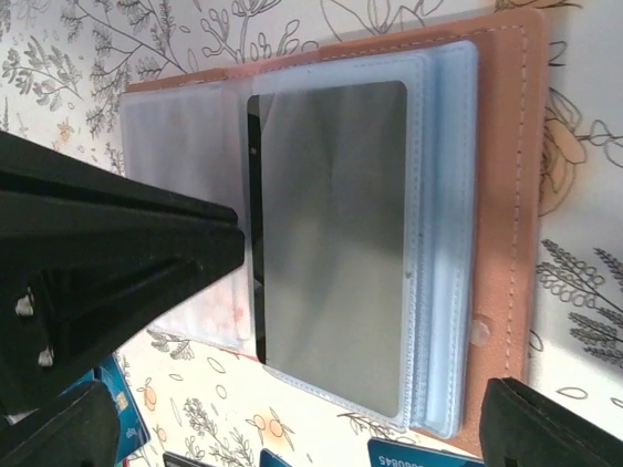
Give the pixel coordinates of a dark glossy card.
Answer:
(331, 232)

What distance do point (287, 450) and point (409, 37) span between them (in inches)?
5.71

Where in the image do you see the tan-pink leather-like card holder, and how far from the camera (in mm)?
[510,166], 106 mm

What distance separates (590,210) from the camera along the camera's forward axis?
3.99 inches

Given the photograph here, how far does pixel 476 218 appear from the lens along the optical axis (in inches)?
4.32

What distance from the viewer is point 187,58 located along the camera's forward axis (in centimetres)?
17.7

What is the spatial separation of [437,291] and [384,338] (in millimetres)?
20

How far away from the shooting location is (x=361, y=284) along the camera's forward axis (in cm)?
12.6

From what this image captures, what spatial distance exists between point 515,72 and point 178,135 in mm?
109

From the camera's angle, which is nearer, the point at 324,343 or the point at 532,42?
the point at 532,42

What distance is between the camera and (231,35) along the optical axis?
0.160m

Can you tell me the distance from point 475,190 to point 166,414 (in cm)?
18.9

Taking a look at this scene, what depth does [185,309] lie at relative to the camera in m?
0.187

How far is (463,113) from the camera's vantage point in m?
0.105

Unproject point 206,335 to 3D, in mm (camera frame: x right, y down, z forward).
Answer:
(-41, 39, 182)

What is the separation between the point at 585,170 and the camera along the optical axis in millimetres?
101

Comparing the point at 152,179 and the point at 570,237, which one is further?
the point at 152,179

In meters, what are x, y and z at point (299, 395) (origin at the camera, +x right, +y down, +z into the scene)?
(-0.004, 0.057, 0.166)

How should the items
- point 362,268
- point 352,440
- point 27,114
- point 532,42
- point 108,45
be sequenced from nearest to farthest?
point 532,42
point 362,268
point 352,440
point 108,45
point 27,114
